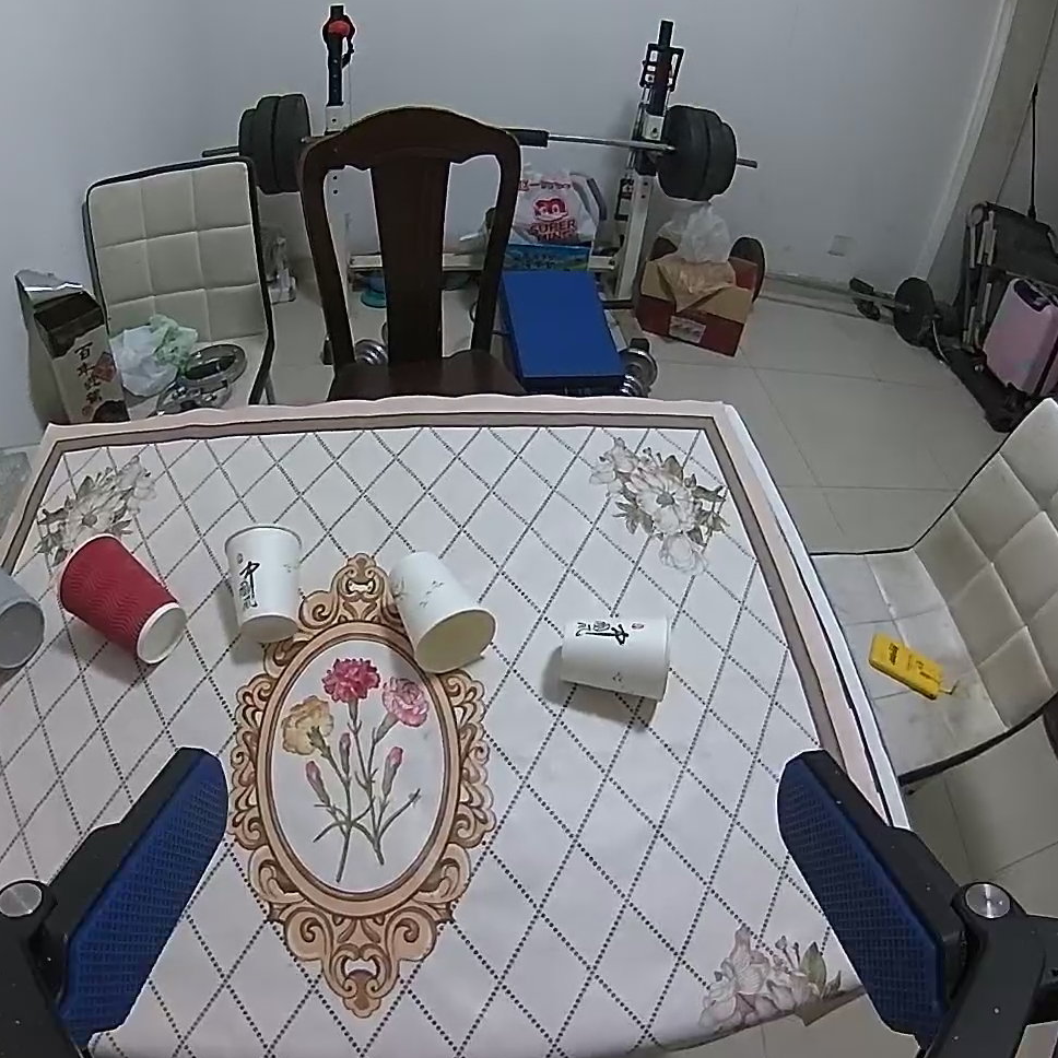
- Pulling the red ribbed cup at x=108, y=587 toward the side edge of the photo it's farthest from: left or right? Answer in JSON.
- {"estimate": "right"}
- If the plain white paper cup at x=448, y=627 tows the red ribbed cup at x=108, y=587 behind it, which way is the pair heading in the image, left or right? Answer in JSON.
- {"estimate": "right"}
